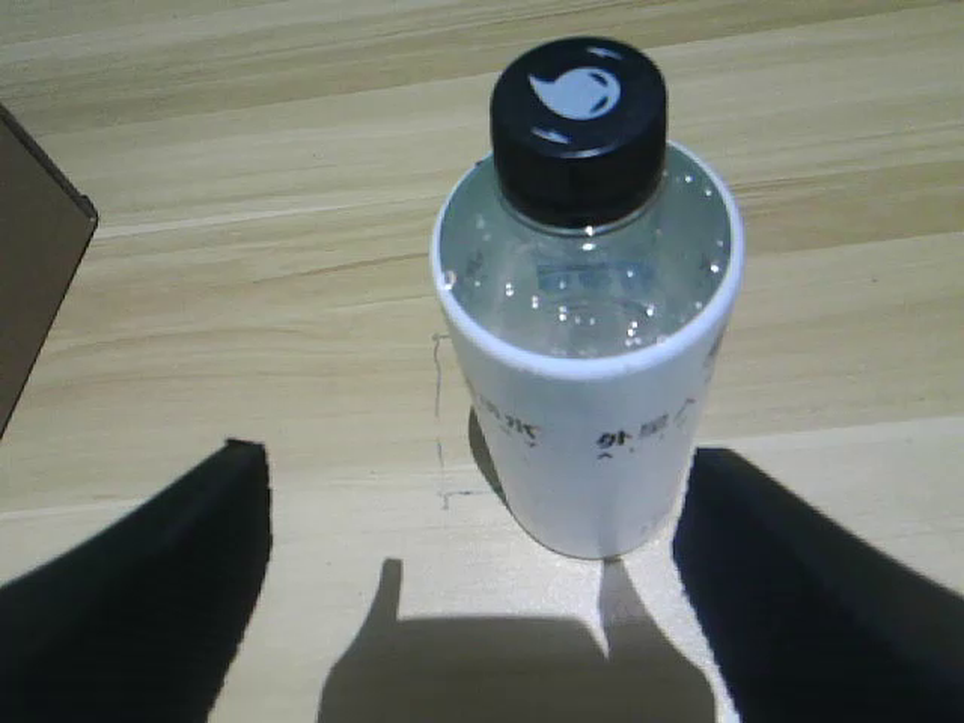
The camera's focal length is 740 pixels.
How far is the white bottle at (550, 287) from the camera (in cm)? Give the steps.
Real size ≈ 6.1 cm
Edge pixels: (431, 254), (721, 334)
Apparent size = √((721 − 431)² + (334 − 254)²) = 301 px
Depth = focal length × real size / apparent size = 740 × 6.1 / 301 = 15.0 cm
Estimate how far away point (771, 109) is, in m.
0.364
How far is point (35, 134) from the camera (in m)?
0.435
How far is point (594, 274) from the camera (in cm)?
13.7
